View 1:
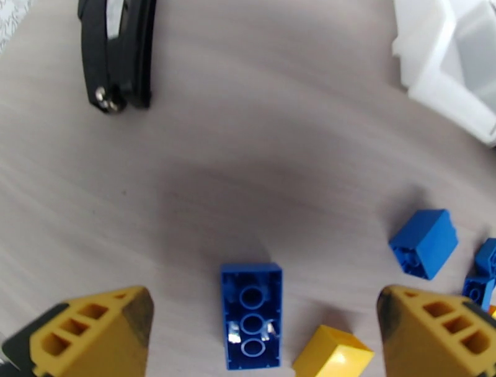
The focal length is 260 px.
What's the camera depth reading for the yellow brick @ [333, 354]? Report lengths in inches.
4.5 inches

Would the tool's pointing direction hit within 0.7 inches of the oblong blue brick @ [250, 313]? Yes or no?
no

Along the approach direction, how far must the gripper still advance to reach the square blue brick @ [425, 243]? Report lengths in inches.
1.6 inches

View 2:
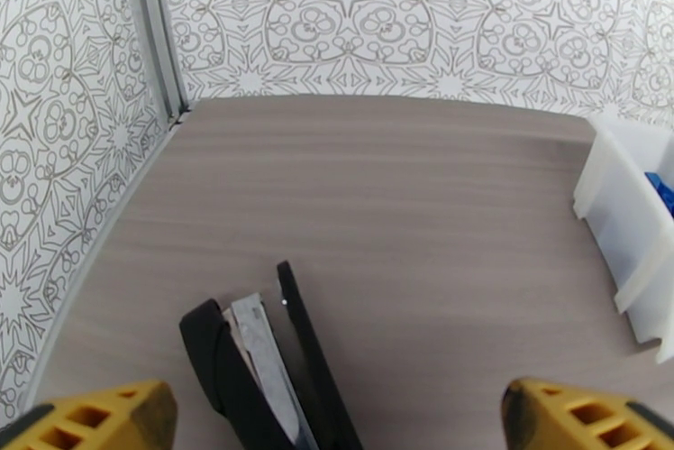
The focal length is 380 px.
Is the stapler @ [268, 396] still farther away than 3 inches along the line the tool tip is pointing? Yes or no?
no

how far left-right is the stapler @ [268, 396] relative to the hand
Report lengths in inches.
left 1.2 inches

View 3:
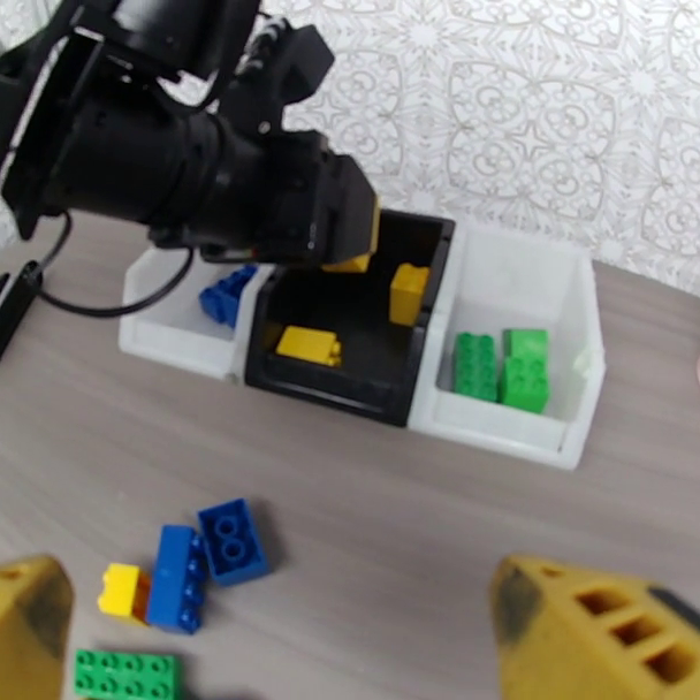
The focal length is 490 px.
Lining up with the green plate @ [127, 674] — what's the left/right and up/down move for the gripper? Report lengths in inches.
left 3.6 inches; down 6.9 inches

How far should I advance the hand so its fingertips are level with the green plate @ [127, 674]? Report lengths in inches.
1.9 inches

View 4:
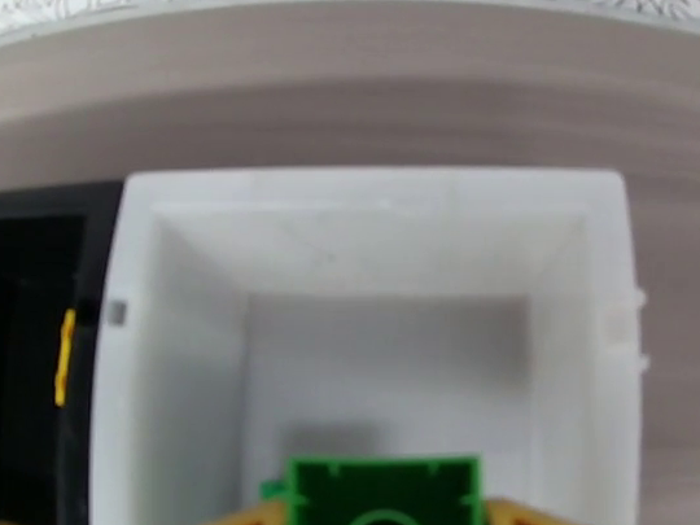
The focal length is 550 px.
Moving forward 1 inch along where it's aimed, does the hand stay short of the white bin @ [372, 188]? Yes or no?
yes

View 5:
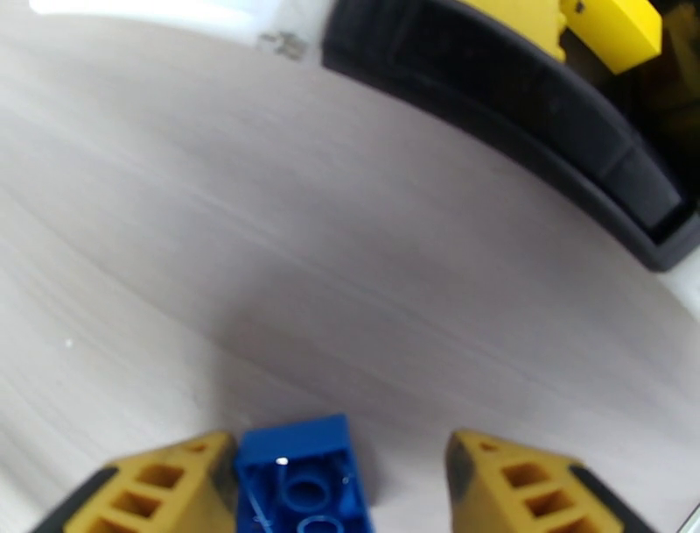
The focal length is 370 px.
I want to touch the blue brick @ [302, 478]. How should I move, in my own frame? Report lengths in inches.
left 0.6 inches; down 0.2 inches; back 0.3 inches

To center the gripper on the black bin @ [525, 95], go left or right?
right

